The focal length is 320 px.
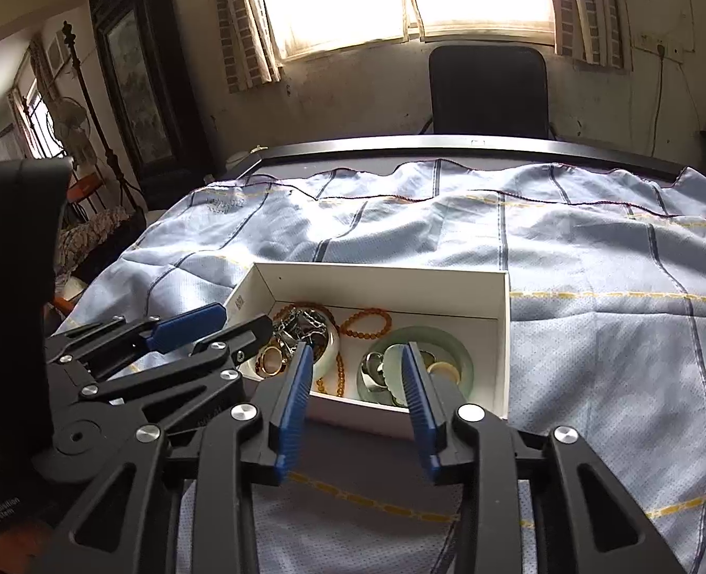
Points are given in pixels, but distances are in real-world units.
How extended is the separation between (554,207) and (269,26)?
4.250 feet

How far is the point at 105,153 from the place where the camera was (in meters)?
1.524

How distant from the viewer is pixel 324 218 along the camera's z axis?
35.7 cm

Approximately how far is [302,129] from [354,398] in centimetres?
138.2

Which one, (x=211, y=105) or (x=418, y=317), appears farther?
(x=211, y=105)

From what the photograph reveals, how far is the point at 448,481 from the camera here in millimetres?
66

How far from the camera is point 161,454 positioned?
0.059 metres

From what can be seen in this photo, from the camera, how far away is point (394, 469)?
0.508ft

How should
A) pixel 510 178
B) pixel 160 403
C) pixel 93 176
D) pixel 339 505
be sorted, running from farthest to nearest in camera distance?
pixel 93 176 → pixel 510 178 → pixel 339 505 → pixel 160 403

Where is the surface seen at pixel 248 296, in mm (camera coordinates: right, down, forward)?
(-80, 7, 240)

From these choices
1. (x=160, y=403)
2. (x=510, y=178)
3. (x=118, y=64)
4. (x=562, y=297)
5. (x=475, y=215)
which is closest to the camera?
(x=160, y=403)

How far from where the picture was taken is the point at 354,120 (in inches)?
47.99

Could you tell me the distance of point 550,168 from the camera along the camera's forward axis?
353 millimetres

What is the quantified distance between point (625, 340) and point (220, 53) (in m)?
1.650

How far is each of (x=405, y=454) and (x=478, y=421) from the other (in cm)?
10.4

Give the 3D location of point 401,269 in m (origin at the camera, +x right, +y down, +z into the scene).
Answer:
(0.031, -0.011, 0.204)

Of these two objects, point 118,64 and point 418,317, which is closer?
point 418,317

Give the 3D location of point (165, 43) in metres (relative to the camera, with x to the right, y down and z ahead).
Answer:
(-0.886, -1.123, 0.986)

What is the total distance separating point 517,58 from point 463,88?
23.3cm

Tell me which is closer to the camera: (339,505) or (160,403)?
(160,403)

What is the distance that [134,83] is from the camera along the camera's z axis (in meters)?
1.123

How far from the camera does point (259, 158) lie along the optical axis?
591mm

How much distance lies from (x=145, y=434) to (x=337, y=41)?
1386 millimetres
